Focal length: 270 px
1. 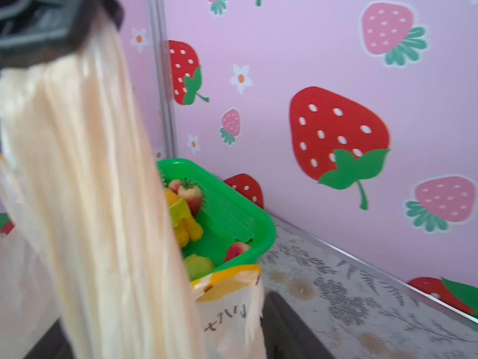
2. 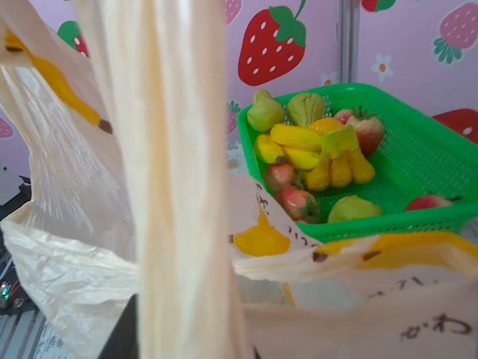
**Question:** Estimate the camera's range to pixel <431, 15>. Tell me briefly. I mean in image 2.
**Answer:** Somewhere near 55.3 centimetres.

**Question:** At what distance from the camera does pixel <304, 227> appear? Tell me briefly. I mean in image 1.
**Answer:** Roughly 65.0 centimetres from the viewpoint.

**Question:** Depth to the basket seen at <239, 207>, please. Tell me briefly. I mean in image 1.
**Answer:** Somewhere near 54.3 centimetres.

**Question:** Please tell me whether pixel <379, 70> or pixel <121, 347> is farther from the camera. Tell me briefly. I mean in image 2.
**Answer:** That would be pixel <379, 70>.

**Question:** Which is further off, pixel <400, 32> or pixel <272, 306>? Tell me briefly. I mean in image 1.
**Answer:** Pixel <400, 32> is further away.

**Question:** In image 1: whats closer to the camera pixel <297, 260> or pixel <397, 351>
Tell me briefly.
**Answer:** pixel <397, 351>

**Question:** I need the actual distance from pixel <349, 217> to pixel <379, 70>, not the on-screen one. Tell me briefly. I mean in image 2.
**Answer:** 45.9 centimetres or so.

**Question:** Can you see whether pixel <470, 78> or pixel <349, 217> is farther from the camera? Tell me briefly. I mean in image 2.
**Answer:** I think pixel <470, 78>.

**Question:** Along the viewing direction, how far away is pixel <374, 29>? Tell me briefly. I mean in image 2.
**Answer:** About 67.2 centimetres.

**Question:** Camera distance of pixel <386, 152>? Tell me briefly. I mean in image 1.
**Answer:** Roughly 49.3 centimetres.

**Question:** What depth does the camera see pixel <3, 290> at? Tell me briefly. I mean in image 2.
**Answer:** Its depth is about 39.3 centimetres.

